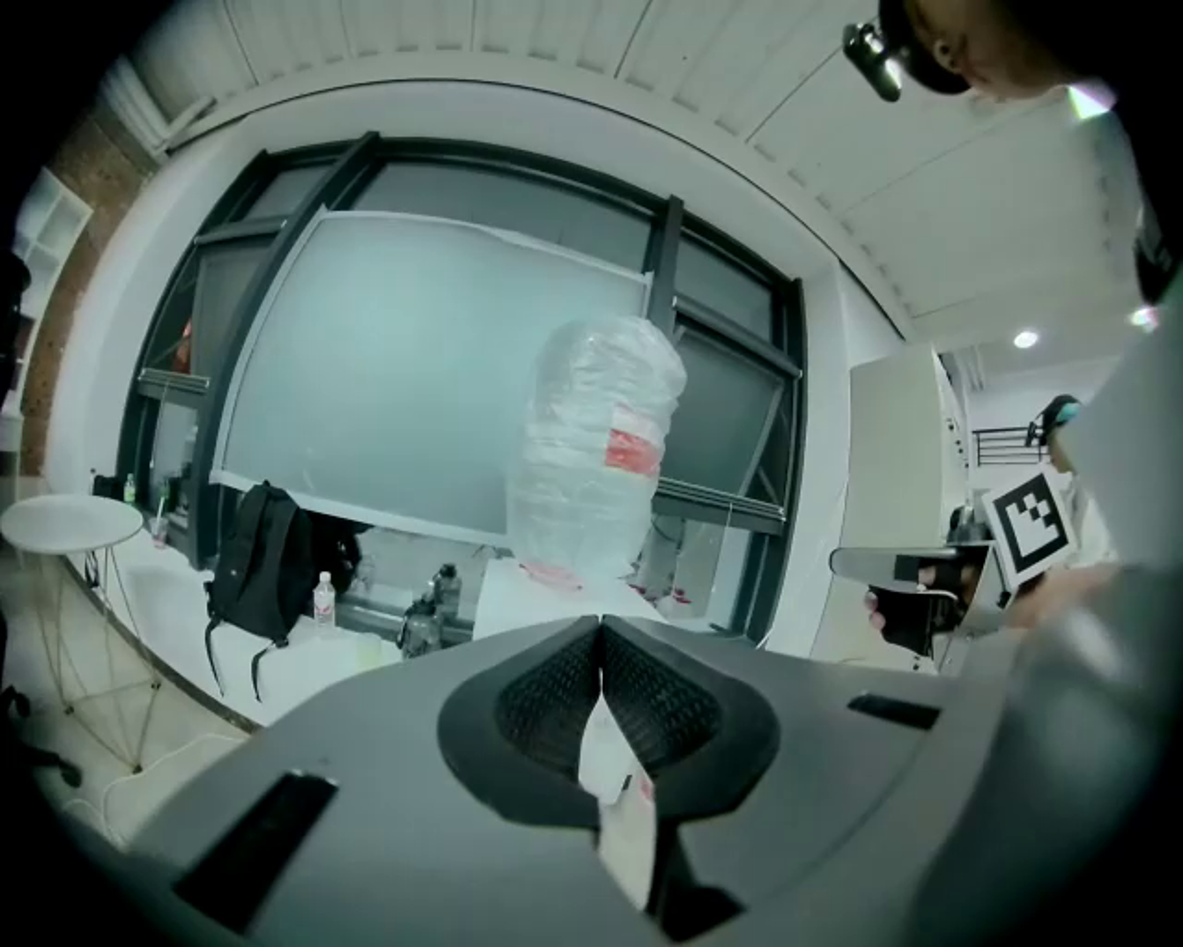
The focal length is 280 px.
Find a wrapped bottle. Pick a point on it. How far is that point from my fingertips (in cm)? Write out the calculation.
Where the fingertips would meet: at (615, 604), depth ≈ 11.0 cm
Wrapped bottle: at (594, 454), depth ≈ 39.7 cm
Forward = object depth - fingertip depth = 39.7 - 11.0 = 28.7 cm
Right of the fingertips ≈ -1.1 cm
Down from the fingertips ≈ -8.5 cm
Total distance = √(forward² + right² + down²) = √(28.7² + (-1.1)² + (-8.5)²) = 30.0 cm
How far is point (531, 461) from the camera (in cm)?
41.6
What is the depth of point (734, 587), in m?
1.417
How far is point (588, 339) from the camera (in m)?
0.401
